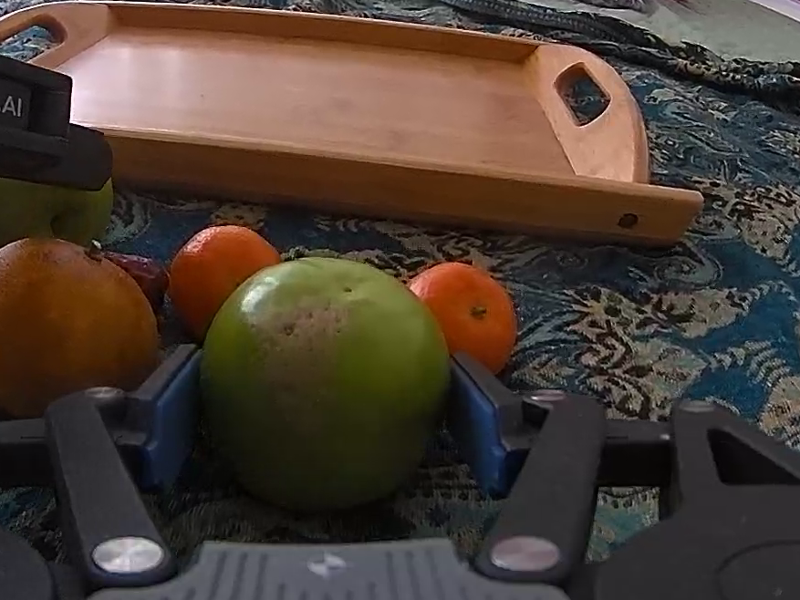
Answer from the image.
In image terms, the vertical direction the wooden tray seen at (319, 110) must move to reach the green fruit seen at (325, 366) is down.
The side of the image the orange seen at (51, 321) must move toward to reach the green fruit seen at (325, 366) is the right.
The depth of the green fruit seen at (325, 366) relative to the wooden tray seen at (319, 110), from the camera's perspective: closer.
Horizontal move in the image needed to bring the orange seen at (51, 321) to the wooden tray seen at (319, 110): right.
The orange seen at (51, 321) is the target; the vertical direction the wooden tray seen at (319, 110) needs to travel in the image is down.
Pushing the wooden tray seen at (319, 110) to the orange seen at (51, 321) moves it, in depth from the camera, closer
